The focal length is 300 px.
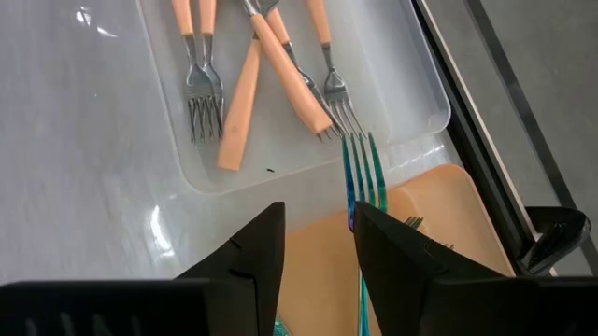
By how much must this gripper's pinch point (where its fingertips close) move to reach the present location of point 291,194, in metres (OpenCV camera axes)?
(-0.015, 0.003, 0.143)

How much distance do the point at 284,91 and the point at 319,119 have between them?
44 millimetres

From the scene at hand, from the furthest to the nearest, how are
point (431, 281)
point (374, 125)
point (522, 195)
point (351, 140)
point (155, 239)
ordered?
point (522, 195) > point (374, 125) > point (155, 239) > point (351, 140) > point (431, 281)

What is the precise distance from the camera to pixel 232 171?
0.25m

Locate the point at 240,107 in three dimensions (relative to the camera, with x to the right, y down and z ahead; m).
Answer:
(-0.045, -0.048, 0.242)

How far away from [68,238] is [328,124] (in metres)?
0.21

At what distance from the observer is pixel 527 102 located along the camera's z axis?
136.6cm

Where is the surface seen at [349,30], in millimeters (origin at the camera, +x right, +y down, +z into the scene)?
(48, -127, 280)

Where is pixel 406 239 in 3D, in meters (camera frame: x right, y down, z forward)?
(0.028, 0.018, 0.079)

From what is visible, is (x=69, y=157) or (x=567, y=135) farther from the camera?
(x=567, y=135)

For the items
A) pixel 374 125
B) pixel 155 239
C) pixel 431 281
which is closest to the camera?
pixel 431 281

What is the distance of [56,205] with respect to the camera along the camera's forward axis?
0.22m

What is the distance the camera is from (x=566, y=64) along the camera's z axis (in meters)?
1.45

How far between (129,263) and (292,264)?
0.400 ft

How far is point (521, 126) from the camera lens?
133.4 cm

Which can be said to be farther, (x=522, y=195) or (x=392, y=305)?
(x=522, y=195)

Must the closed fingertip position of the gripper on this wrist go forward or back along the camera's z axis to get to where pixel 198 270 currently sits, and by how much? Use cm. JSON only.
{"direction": "back", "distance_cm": 4.8}

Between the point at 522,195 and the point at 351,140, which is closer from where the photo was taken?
the point at 351,140

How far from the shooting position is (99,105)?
9.31 inches

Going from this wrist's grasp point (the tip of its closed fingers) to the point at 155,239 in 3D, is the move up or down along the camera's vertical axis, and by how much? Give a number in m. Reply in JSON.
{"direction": "down", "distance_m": 0.035}

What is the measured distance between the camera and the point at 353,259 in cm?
25.1

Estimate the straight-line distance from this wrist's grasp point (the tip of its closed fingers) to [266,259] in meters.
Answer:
0.04

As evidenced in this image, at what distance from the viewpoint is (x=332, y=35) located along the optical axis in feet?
0.91

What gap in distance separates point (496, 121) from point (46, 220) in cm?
152.6

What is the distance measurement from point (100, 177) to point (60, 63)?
97mm

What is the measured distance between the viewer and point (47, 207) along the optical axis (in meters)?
0.22

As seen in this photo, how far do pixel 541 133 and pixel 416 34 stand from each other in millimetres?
1505
